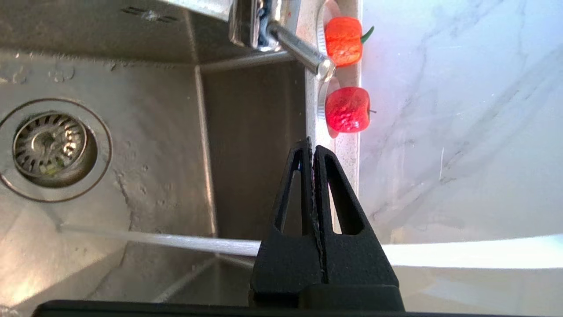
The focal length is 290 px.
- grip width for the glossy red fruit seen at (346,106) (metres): 0.073
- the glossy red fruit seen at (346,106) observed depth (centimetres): 47.0
